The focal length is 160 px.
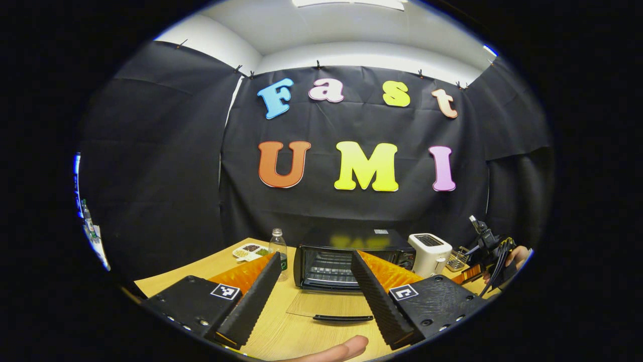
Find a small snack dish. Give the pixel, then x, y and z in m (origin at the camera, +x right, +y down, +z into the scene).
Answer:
(249, 249), at (-0.314, 0.330, 0.616)

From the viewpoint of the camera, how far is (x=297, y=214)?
0.820m

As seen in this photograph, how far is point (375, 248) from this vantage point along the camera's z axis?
36.6 cm

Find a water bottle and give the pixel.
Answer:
(278,247)

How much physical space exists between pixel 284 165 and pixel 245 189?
0.939 feet

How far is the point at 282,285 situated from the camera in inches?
16.03

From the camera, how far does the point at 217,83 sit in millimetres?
715

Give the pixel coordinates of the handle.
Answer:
[342, 318]

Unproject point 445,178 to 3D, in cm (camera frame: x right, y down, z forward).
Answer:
(68.7, -3.7, 67.6)

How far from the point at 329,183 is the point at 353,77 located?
2.746 feet

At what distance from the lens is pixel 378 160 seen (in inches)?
30.99

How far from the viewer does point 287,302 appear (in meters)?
0.324

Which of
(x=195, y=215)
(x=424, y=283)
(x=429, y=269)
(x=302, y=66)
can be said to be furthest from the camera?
(x=302, y=66)

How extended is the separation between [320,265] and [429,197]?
65.6 cm

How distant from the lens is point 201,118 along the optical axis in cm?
68.2

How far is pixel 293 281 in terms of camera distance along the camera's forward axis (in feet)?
1.424

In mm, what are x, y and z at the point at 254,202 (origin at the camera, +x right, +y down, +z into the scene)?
(-371, 115, 865)

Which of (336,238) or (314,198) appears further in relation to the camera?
(314,198)

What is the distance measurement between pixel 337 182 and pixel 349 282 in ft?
1.760

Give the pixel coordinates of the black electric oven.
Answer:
(346, 253)

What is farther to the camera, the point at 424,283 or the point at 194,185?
the point at 194,185
